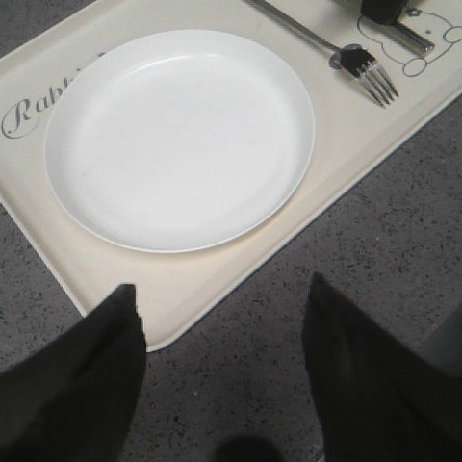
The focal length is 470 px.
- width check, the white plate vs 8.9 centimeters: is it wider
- yes
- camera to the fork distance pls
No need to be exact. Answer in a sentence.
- The fork sits about 34 centimeters away.
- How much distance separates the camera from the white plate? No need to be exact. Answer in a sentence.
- Its depth is about 34 centimeters.
